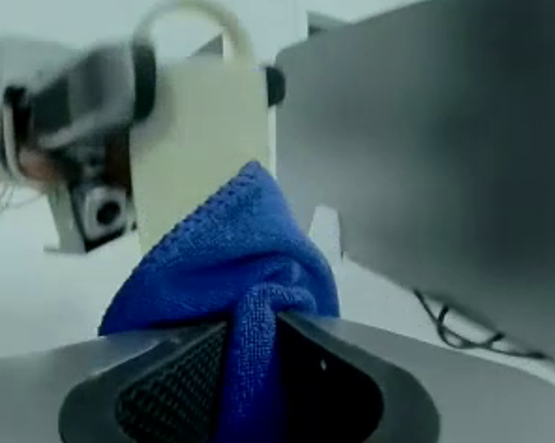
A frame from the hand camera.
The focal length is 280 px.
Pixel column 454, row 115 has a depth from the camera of 189 millimeters.
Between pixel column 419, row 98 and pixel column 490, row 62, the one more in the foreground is pixel column 490, row 62.
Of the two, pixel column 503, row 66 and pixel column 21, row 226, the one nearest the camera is pixel column 503, row 66.
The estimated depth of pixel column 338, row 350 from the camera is 80 millimeters.
